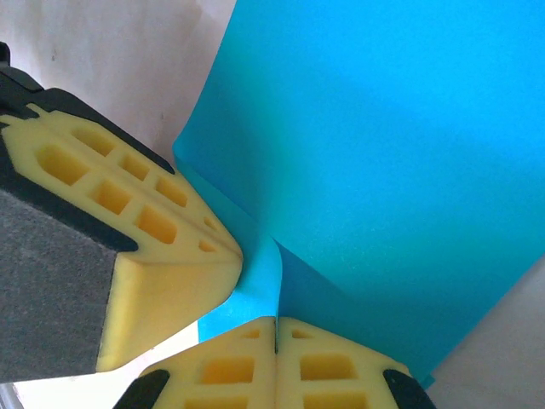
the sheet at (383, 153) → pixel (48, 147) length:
7.5 cm
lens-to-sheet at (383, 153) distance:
7.8 cm
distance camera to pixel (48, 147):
7.3 cm
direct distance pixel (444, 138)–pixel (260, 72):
5.4 cm
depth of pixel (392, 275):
7.8 cm
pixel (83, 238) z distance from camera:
6.1 cm
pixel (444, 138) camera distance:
7.1 cm
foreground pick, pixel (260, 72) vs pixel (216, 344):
Pixel (216, 344)
